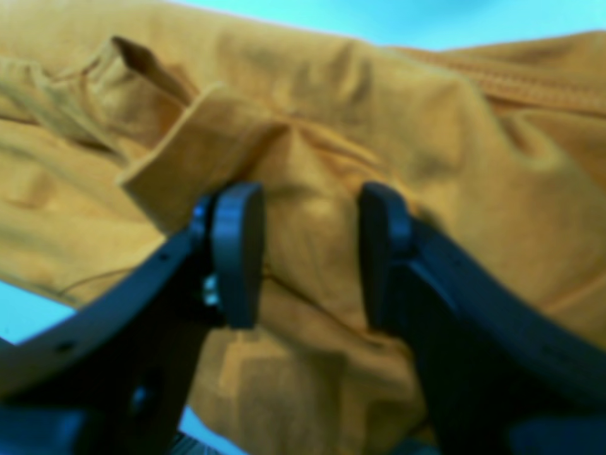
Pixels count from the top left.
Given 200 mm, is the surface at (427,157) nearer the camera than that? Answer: yep
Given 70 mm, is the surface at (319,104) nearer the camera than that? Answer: nope
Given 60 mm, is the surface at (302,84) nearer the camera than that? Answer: nope
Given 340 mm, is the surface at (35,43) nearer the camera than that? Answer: yep
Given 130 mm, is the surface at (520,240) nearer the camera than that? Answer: yep
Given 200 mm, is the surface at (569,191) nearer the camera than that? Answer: yep
